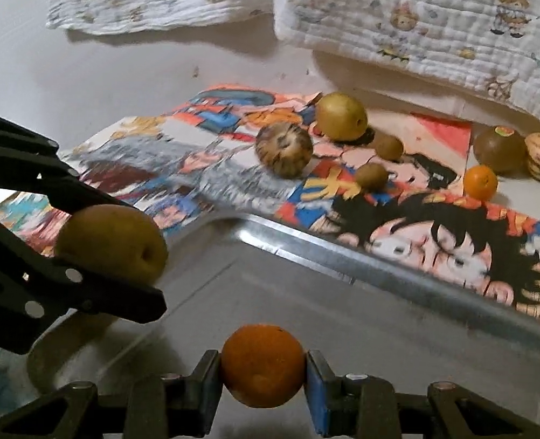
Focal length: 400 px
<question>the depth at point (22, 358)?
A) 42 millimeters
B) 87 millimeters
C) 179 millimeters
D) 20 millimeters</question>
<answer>C</answer>
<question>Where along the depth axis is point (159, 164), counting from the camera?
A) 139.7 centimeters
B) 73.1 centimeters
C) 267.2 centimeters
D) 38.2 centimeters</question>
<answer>D</answer>
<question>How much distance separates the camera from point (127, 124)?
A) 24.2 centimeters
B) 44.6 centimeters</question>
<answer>B</answer>
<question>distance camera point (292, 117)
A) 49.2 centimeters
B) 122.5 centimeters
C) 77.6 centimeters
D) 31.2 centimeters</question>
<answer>A</answer>
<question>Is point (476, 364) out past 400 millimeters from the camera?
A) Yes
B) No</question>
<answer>B</answer>
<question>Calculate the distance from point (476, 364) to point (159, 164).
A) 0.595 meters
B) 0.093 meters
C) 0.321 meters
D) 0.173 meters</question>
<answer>C</answer>
